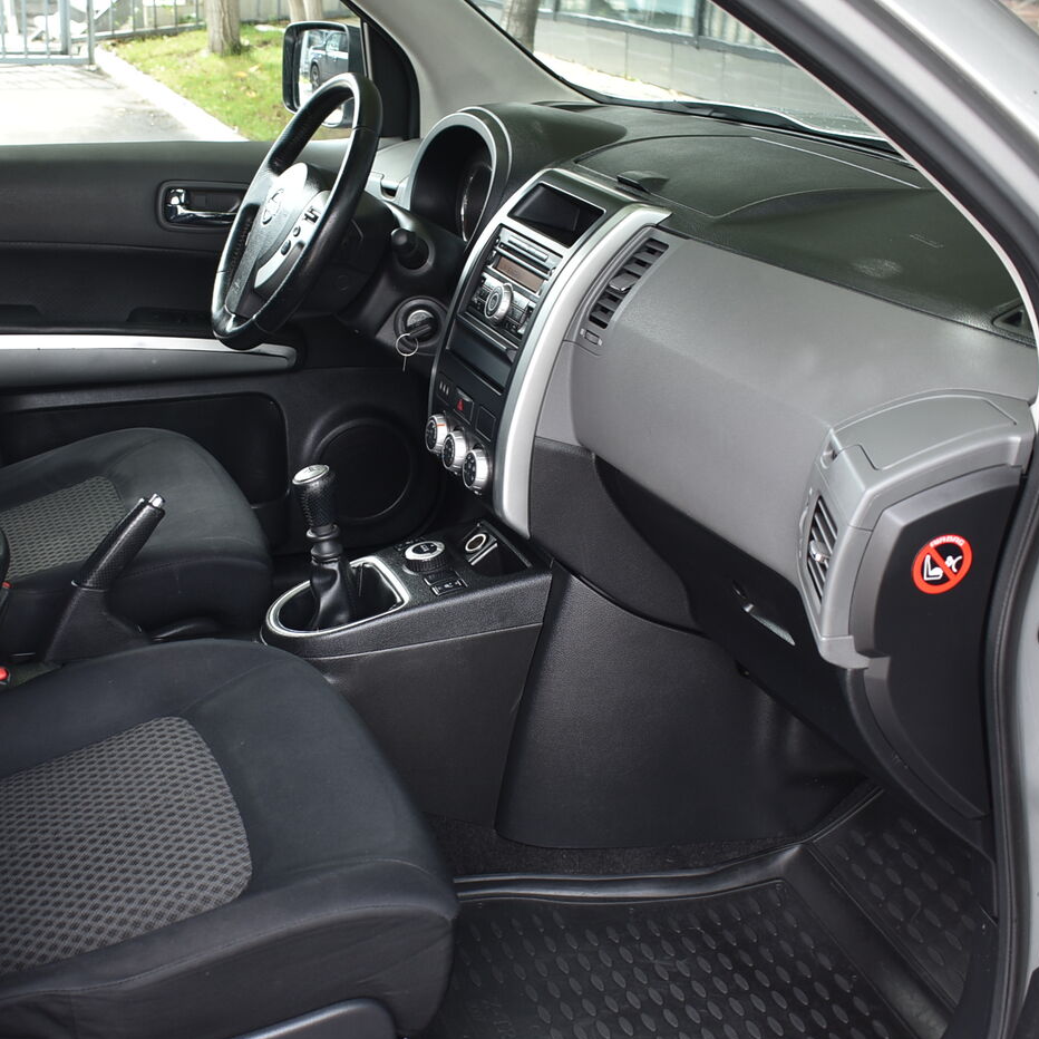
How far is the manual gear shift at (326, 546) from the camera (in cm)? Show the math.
Endpoints: (311, 464), (335, 627)
True size ≈ 18.3 cm
Size in the image = √((335 − 311)² + (627 − 464)²) = 165 px
Focal length ≈ 1600 px
Depth = focal length × true size / size in the image = 1600 × 18.3 / 165 = 177.5 cm
